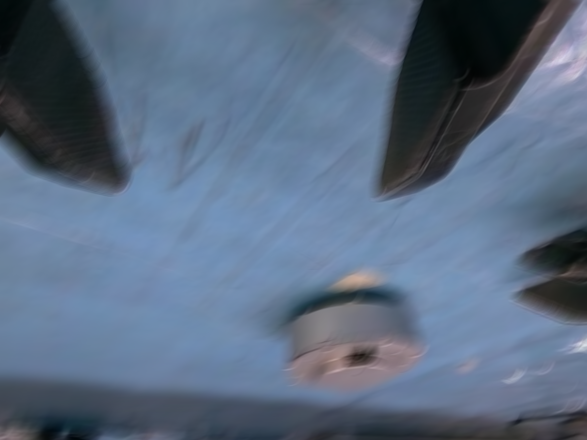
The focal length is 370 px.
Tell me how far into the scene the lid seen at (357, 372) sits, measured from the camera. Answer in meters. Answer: 0.237 meters.
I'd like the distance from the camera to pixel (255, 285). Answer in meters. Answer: 0.228 meters.
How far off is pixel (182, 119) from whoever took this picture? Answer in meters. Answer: 0.130 meters.
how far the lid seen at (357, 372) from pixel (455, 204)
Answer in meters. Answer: 0.127 meters.
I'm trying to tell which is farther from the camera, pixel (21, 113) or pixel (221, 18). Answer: Pixel (221, 18).
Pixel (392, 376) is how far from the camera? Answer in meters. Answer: 0.248 meters.
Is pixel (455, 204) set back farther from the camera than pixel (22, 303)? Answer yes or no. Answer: No.
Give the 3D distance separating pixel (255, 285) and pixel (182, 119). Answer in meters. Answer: 0.125 meters.
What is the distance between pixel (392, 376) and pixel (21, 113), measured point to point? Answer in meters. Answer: 0.250 meters.
